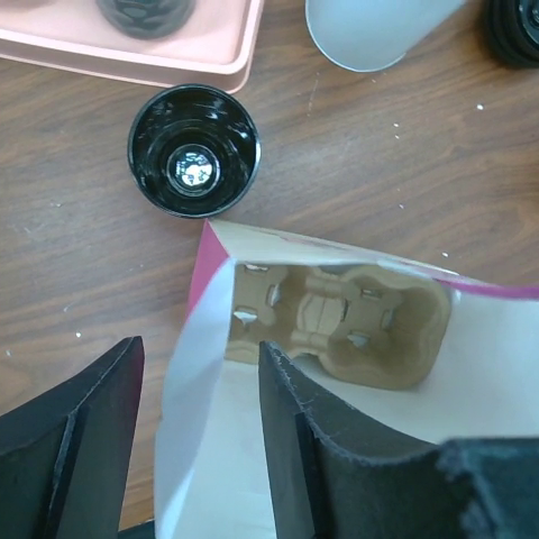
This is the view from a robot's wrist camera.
Measured at the fingertips, my distance to the lidless black cup seen at (195, 148) is 11in.
